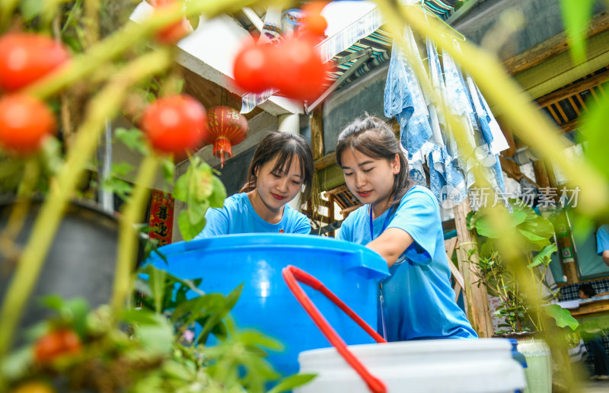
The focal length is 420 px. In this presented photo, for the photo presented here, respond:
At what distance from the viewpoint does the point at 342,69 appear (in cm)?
359

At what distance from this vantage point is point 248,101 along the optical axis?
134 inches

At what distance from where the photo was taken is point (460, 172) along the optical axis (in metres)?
2.57

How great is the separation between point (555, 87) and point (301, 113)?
212 centimetres

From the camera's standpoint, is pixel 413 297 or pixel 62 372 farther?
pixel 413 297

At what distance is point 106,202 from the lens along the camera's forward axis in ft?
1.20

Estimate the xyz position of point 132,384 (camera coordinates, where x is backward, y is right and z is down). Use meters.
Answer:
(-0.24, -0.10, 0.10)

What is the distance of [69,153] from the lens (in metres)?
0.30

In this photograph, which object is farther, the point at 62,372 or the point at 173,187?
the point at 173,187

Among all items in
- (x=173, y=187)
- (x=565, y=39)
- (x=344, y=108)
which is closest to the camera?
(x=173, y=187)

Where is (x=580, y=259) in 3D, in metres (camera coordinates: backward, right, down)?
(-5.06, 3.29, 0.75)

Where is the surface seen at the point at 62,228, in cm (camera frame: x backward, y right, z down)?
(-30, -17, 2)

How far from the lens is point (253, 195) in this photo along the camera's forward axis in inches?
71.4

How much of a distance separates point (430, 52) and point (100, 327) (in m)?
2.76

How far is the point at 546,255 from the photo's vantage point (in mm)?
3145

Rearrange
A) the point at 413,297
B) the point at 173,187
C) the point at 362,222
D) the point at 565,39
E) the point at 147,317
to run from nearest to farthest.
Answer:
1. the point at 147,317
2. the point at 173,187
3. the point at 413,297
4. the point at 362,222
5. the point at 565,39

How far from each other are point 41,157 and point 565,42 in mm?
2827

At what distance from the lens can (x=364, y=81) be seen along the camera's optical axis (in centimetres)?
362

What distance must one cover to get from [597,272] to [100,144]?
5.79 m

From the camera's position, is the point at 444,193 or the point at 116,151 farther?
the point at 116,151

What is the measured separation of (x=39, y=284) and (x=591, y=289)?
5.86 metres

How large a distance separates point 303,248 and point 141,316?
1.17 ft

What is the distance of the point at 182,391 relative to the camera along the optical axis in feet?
1.04
